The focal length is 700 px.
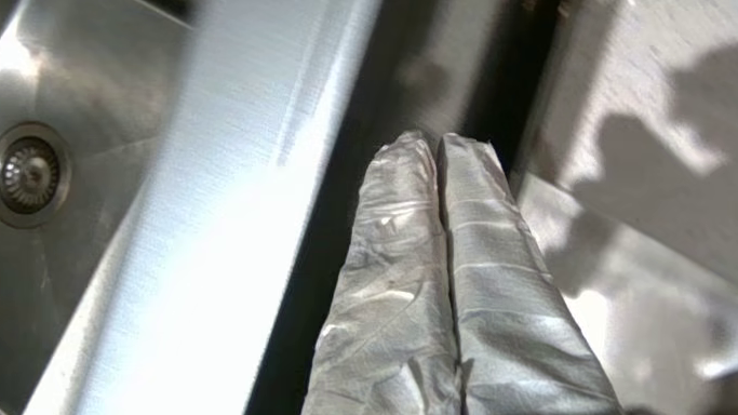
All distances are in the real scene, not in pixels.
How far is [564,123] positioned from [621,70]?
41 mm

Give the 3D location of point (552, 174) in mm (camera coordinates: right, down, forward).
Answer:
(100, -18, 388)

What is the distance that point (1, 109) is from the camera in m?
0.756

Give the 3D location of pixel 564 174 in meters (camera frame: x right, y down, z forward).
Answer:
(0.106, -0.018, 0.386)

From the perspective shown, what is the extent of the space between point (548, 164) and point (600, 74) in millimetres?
56

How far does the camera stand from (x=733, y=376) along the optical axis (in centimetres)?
108.1

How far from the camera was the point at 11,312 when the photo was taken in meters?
0.745

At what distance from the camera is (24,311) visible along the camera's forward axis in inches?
29.13

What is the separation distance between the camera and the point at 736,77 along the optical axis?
14.27 inches

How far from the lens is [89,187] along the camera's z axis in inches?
28.43

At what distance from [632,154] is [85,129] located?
55.8cm

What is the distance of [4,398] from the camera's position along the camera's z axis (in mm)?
744

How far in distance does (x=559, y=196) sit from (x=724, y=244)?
85mm

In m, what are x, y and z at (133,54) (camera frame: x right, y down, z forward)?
(-0.237, -0.153, 0.703)

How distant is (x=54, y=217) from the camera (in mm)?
733

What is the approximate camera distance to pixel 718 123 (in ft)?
1.193
